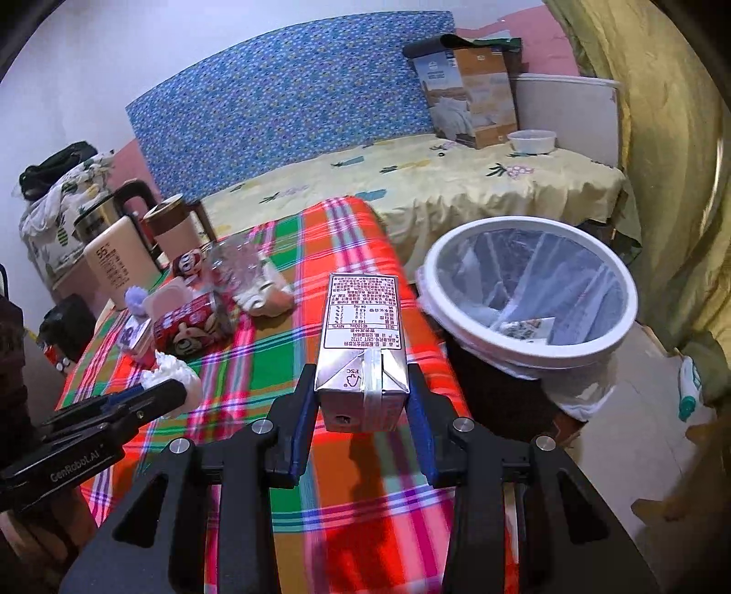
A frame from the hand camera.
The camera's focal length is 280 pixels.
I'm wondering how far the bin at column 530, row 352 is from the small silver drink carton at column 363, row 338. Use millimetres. 139 mm
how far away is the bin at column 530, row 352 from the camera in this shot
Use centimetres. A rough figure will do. 17 cm
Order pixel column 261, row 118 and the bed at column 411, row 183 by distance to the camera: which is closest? The bed at column 411, row 183
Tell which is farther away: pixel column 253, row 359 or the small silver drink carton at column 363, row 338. Pixel column 253, row 359
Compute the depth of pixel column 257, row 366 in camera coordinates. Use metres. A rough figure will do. 0.23 m
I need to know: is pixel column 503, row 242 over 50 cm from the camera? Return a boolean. False
